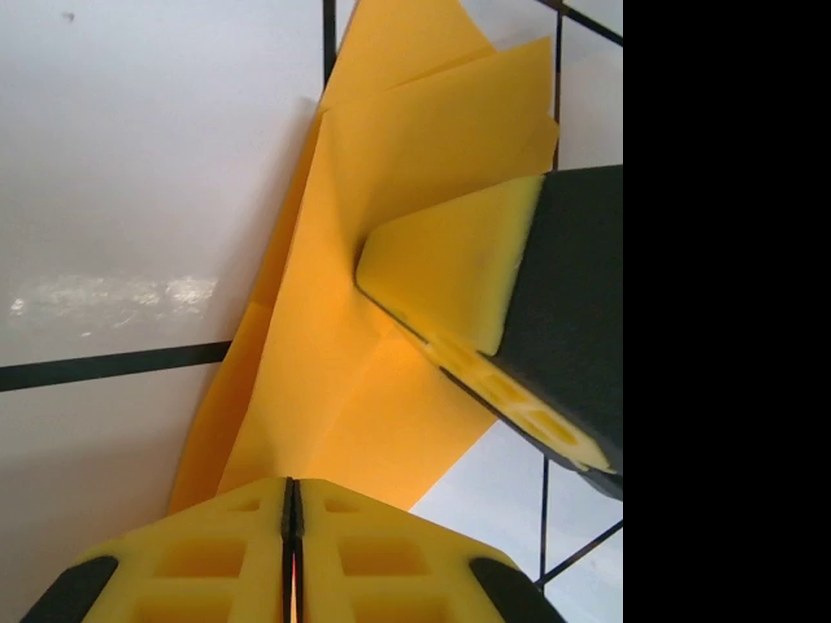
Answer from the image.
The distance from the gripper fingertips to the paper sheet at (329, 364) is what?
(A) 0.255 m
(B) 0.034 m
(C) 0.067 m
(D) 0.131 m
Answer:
(B)
